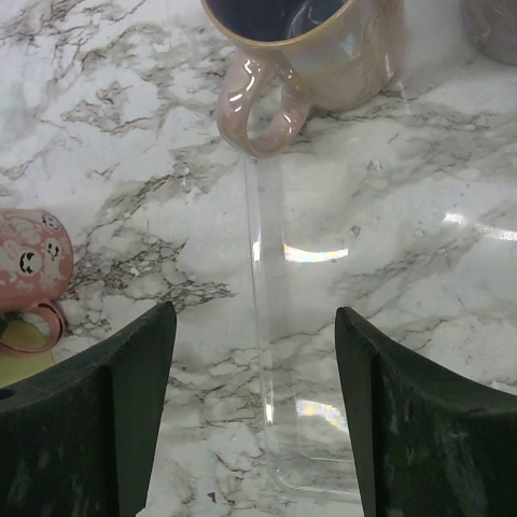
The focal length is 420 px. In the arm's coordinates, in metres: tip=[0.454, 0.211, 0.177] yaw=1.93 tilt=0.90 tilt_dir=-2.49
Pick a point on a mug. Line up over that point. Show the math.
Mug: pixel (334, 51)
Spot straight below the gripper: (339, 284)
Offset right in the image: about 0.019 m
Offset up in the image: about 0.114 m
Image right, in the arm's axes = (cos(yaw), sin(yaw)) = (cos(1.93), sin(1.93)) = (-0.352, 0.936)
Image up, in the arm's axes = (-sin(yaw), cos(yaw)) = (-0.936, -0.352)
Move = offset right * image right + offset up * image up = 0.019 * (-0.352, 0.936) + 0.114 * (-0.936, -0.352) = (-0.113, -0.022) m
Goal = tip + move = (0.454, 0.211) + (-0.113, -0.022) = (0.341, 0.189) m
Distance to move = sqrt((-0.113)^2 + (-0.022)^2) = 0.115 m
Already lined up (within 0.02 m)? 0.115 >= 0.02, so no
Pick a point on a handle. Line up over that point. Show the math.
Handle: pixel (250, 72)
Spot straight below the gripper: (339, 284)
Offset right in the image: about -0.020 m
Offset up in the image: about 0.108 m
Image right, in the arm's axes = (cos(yaw), sin(yaw)) = (cos(1.93), sin(1.93)) = (-0.352, 0.936)
Image up, in the arm's axes = (-sin(yaw), cos(yaw)) = (-0.936, -0.352)
Move = offset right * image right + offset up * image up = -0.020 * (-0.352, 0.936) + 0.108 * (-0.936, -0.352) = (-0.094, -0.057) m
Goal = tip + move = (0.454, 0.211) + (-0.094, -0.057) = (0.360, 0.154) m
Distance to move = sqrt((-0.094)^2 + (-0.057)^2) = 0.110 m
Already lined up (within 0.02 m)? 0.110 >= 0.02, so no
